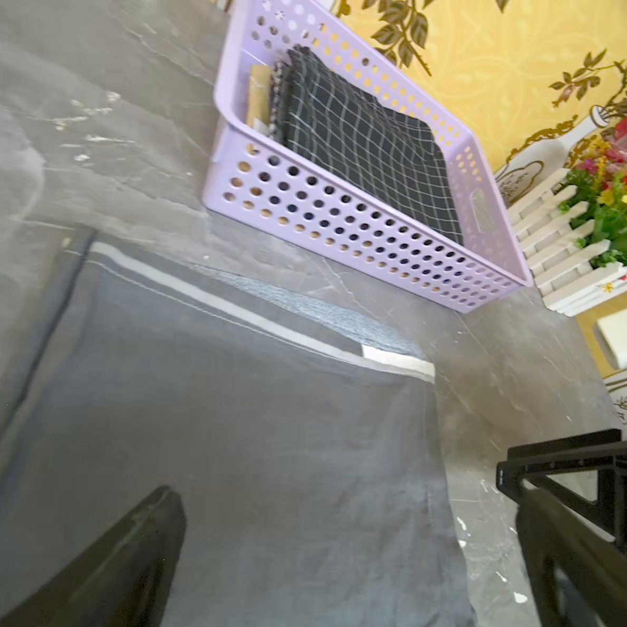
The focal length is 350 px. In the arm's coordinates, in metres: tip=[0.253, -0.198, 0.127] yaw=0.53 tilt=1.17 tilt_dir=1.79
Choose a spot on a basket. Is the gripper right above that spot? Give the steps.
Basket: at (266, 186)
Where the gripper would land: (204, 536)
Error right in the picture ≈ -0.013 m (as if seen from straight overhead; perspective puts the point's pixel right of the landing spot)
Error up in the picture ≈ 0.198 m
Picture right, in the arm's axes = (cos(yaw), sin(yaw)) = (cos(0.53), sin(0.53)) = (0.863, 0.506)
Picture up, in the arm's axes = (-sin(yaw), cos(yaw)) = (-0.506, 0.863)
Move = error right × picture right + error up × picture up = -0.013 × (0.863, 0.506) + 0.198 × (-0.506, 0.863) = (-0.111, 0.164) m
New position = tip + move = (0.253, -0.198) + (-0.111, 0.164) = (0.142, -0.034) m
Length of the move = √((-0.111)² + 0.164²) = 0.198 m
Lined up (within 0.02 m)? 0.198 ≥ 0.02, so no
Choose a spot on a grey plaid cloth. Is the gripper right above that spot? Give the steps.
Grey plaid cloth: at (375, 146)
Where the gripper would land: (204, 536)
Error right in the picture ≈ 0.089 m
Error up in the picture ≈ 0.324 m
Picture right, in the arm's axes = (cos(yaw), sin(yaw)) = (cos(0.53), sin(0.53)) = (0.863, 0.506)
Picture up, in the arm's axes = (-sin(yaw), cos(yaw)) = (-0.506, 0.863)
Move = error right × picture right + error up × picture up = 0.089 × (0.863, 0.506) + 0.324 × (-0.506, 0.863) = (-0.087, 0.325) m
New position = tip + move = (0.253, -0.198) + (-0.087, 0.325) = (0.166, 0.127) m
Length of the move = √((-0.087)² + 0.325²) = 0.336 m
Lined up (within 0.02 m)? 0.336 ≥ 0.02, so no
